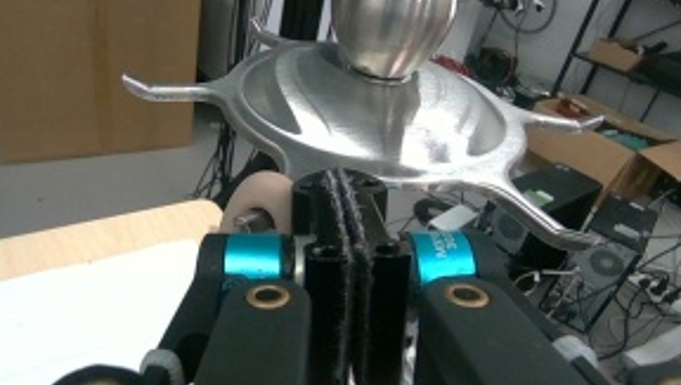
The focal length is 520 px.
Q1. Tell me if point x=13, y=114 is beyond 1 meter from the camera. Write 1 for yes and 0 for no.
A1. 1

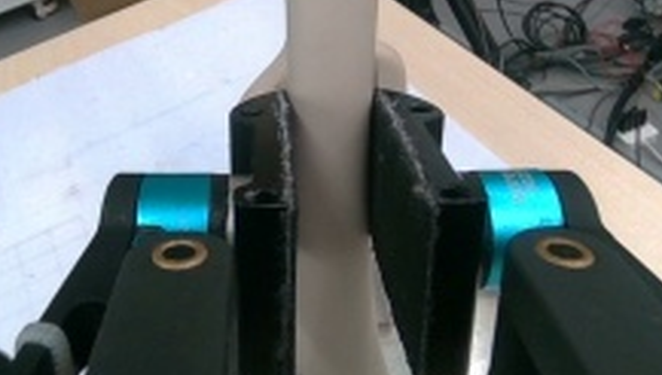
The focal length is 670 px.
Q2. Tell me if point x=648, y=184 is beyond 0.2 meters from the camera. Write 1 for yes and 0 for no.
A2. 1

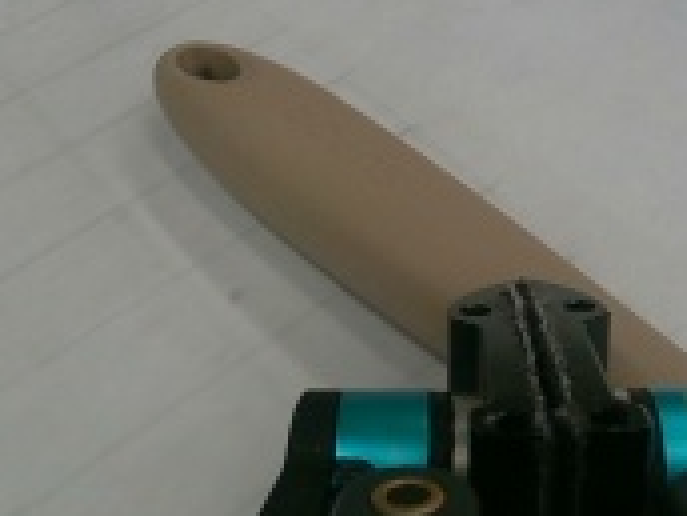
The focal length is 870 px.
Q3. Tell me if point x=657, y=254 is beyond 0.29 meters from the camera. Write 1 for yes and 0 for no.
A3. 0

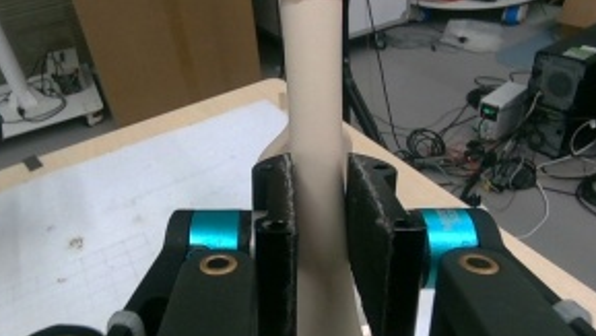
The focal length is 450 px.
Q4. Tell me if point x=269, y=334 is beyond 0.04 meters from the camera. Write 1 for yes and 0 for no.
A4. 1

